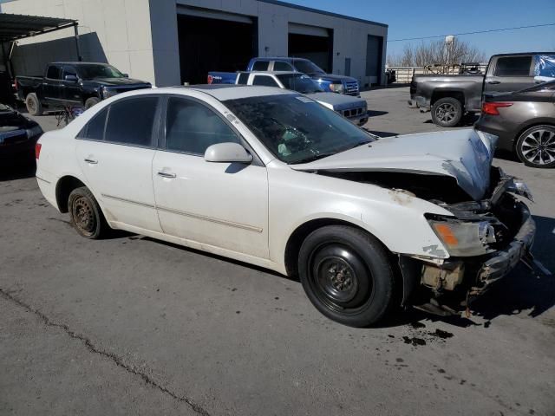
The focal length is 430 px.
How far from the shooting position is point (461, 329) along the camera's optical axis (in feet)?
9.85

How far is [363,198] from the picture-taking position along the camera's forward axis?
9.29 ft

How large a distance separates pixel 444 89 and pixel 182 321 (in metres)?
11.1

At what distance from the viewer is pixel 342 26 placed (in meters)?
33.8

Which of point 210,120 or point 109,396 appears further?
point 210,120

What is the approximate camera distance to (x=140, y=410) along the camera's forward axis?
236 centimetres

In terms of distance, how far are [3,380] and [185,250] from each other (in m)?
2.10

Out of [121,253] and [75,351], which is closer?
[75,351]

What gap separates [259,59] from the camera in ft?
53.2

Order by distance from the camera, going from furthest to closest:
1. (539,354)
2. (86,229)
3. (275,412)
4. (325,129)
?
(86,229)
(325,129)
(539,354)
(275,412)

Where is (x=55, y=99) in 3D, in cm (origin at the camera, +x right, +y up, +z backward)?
(-782, 384, -1523)

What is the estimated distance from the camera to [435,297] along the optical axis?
279 centimetres

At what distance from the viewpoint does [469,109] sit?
1197cm

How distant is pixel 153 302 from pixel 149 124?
164 centimetres

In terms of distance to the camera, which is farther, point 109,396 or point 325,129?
point 325,129

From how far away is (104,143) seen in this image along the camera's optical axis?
4336 millimetres

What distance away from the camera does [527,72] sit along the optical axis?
10836 mm

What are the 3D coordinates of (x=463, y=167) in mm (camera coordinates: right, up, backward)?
(1278, 277, -2965)

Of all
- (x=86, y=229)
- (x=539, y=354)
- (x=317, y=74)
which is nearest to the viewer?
(x=539, y=354)

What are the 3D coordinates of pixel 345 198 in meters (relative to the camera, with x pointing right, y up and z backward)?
(0.46, 0.07, -2.90)

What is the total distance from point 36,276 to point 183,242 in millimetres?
1413

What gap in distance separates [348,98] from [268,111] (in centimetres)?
773

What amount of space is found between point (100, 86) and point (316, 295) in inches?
498
